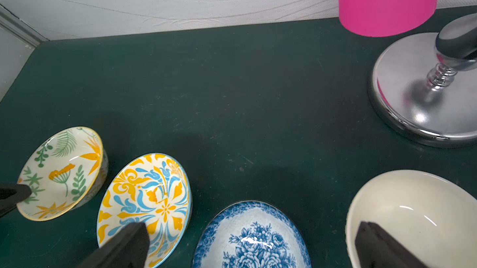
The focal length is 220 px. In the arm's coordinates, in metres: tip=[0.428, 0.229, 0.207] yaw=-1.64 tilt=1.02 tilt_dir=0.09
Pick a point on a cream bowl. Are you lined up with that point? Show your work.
Cream bowl: pixel (430, 225)
Spot straight below the gripper: (280, 248)
Gap right in the picture ≈ 0.142 m
Gap up in the picture ≈ 0.019 m
Picture right, in the arm's axes = (cos(yaw), sin(yaw)) = (cos(-1.64), sin(-1.64)) = (-0.069, -0.998)
Picture up, in the arm's axes = (-sin(yaw), cos(yaw)) = (0.998, -0.069)
Move = gap right × picture right + gap up × picture up = 0.142 × (-0.069, -0.998) + 0.019 × (0.998, -0.069) = (0.009, -0.143) m
New position = tip + move = (0.428, 0.229) + (0.009, -0.143) = (0.437, 0.086) m
Length of the move = √(0.009² + (-0.143)²) = 0.143 m
Lined up (within 0.02 m)? 0.143 ≥ 0.02, so no
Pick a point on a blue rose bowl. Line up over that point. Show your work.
Blue rose bowl: pixel (252, 259)
Spot straight below the gripper: (280, 248)
Gap right in the picture ≈ -0.030 m
Gap up in the picture ≈ -0.009 m
Picture right, in the arm's axes = (cos(yaw), sin(yaw)) = (cos(-1.64), sin(-1.64)) = (-0.069, -0.998)
Picture up, in the arm's axes = (-sin(yaw), cos(yaw)) = (0.998, -0.069)
Move = gap right × picture right + gap up × picture up = -0.030 × (-0.069, -0.998) + (-0.009) × (0.998, -0.069) = (-0.007, 0.031) m
New position = tip + move = (0.428, 0.229) + (-0.007, 0.031) = (0.421, 0.260) m
Length of the move = √((-0.007)² + 0.031²) = 0.032 m
Lined up before the move (within 0.02 m)? 0.032 ≥ 0.02, so no
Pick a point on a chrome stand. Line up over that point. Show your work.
Chrome stand: pixel (444, 96)
Spot straight below the gripper: (280, 248)
Gap right in the picture ≈ 0.211 m
Gap up in the picture ≈ 0.154 m
Picture right, in the arm's axes = (cos(yaw), sin(yaw)) = (cos(-1.64), sin(-1.64)) = (-0.069, -0.998)
Picture up, in the arm's axes = (-sin(yaw), cos(yaw)) = (0.998, -0.069)
Move = gap right × picture right + gap up × picture up = 0.211 × (-0.069, -0.998) + 0.154 × (0.998, -0.069) = (0.139, -0.221) m
New position = tip + move = (0.428, 0.229) + (0.139, -0.221) = (0.567, 0.008) m
Length of the move = √(0.139² + (-0.221)²) = 0.261 m
Lined up before the move (within 0.02 m)? 0.261 ≥ 0.02, so no
